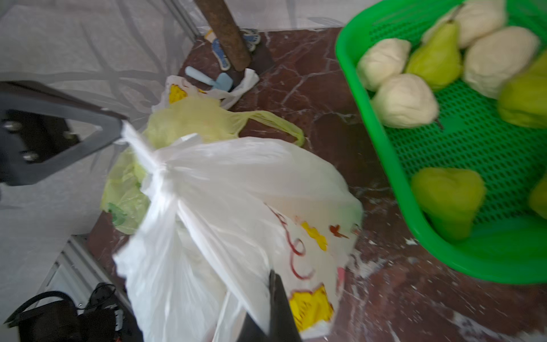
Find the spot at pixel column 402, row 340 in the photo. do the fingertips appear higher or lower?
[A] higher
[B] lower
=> A
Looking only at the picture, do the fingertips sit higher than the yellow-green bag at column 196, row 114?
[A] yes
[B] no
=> B
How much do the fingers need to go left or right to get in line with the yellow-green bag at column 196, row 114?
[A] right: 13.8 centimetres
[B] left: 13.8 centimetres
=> B
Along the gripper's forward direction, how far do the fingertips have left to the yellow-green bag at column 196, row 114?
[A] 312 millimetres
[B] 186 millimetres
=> A
